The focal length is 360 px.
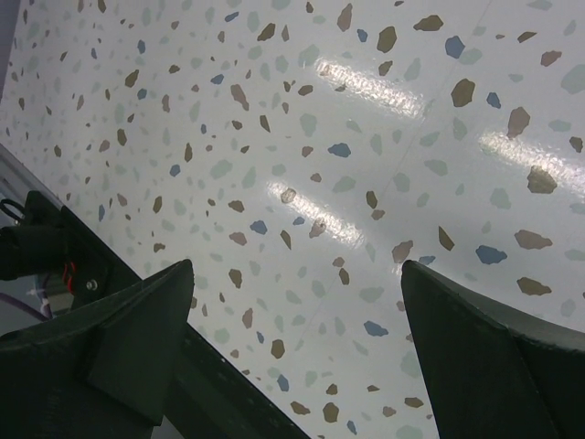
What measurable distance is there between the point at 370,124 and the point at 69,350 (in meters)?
0.253

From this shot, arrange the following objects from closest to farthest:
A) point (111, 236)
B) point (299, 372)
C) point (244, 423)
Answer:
1. point (299, 372)
2. point (244, 423)
3. point (111, 236)

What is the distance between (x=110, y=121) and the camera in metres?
0.427

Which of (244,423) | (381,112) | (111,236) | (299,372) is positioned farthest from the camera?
(111,236)

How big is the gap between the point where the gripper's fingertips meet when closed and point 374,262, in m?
0.147

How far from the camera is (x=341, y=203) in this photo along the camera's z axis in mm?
293

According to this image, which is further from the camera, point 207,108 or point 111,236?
point 111,236

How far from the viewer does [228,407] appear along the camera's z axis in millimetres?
359

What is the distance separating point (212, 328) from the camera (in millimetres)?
367

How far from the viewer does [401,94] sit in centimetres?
26.6

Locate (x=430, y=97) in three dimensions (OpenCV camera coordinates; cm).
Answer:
(9.4, -9.1, 25.6)

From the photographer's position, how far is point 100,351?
0.079 metres

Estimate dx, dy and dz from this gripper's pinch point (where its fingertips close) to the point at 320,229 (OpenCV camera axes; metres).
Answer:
(0.019, -0.015, 0.154)

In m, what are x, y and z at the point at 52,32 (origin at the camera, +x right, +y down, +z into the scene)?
(-0.330, -0.257, 0.474)

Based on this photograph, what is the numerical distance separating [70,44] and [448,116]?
1.558ft

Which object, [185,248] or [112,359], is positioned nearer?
[112,359]

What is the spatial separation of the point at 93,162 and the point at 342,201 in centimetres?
33.5

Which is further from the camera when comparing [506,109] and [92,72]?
[92,72]

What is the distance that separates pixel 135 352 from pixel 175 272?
0.116ft

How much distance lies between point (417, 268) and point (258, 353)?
250mm

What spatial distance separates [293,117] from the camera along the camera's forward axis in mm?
310

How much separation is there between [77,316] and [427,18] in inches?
10.97

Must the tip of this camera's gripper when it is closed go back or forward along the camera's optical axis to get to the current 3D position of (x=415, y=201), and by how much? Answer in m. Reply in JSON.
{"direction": "forward", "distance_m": 0.116}

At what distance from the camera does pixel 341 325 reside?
29.9cm

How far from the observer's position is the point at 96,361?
7.8 centimetres

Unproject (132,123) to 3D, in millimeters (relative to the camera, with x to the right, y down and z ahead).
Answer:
(-192, -116, 408)

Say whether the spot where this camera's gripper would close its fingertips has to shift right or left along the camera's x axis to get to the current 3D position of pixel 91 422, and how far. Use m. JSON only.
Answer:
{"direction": "left", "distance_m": 0.044}
